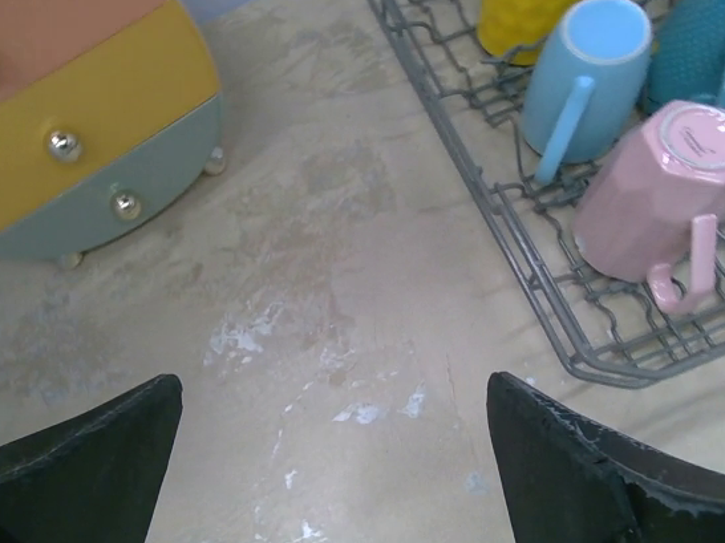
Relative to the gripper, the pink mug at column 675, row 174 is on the right.
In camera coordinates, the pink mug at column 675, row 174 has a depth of 11.5 in.
